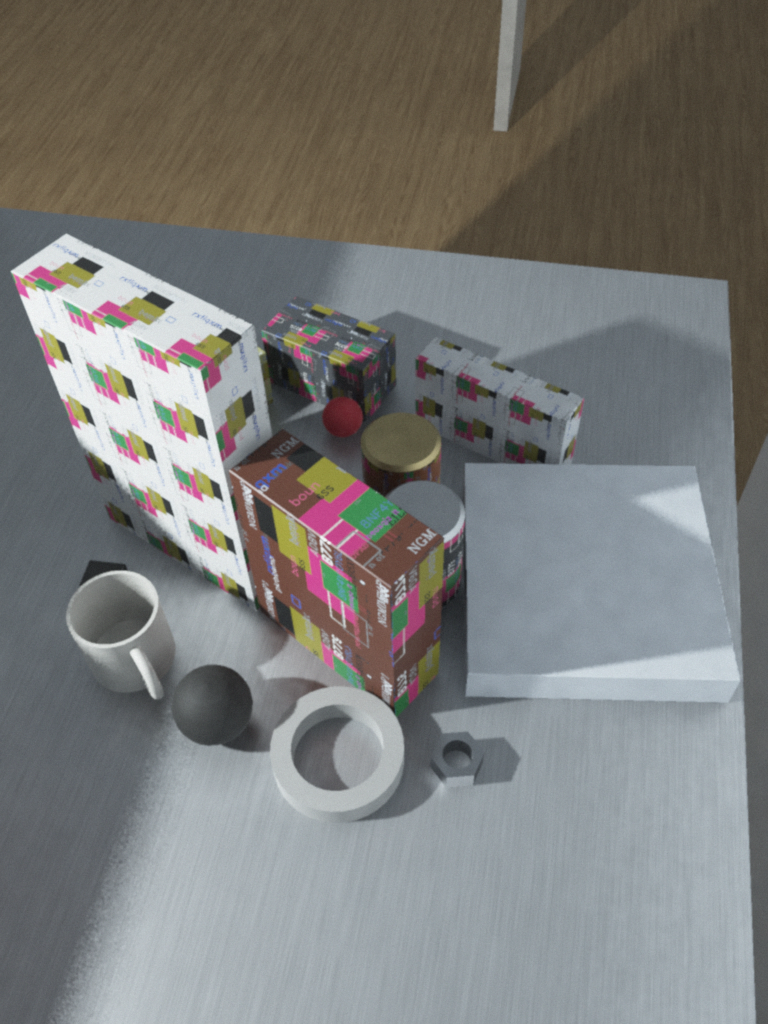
closer one (the spot at pixel [316, 542], the ball at [342, 417]): spot at pixel [316, 542]
line length the spot at pixel [333, 300] to the spot at pixel [258, 1005] (inches): 30.7
camera range gap the spot at pixel [333, 300] over the box at [342, 568] (inches): 18.5
the spot at pixel [198, 1006] range from camera (inches): 27.4
the spot at pixel [746, 523] distance from viewpoint (inches): 56.5
the spot at pixel [488, 686]–the box at [342, 568] distance (inches): 7.9
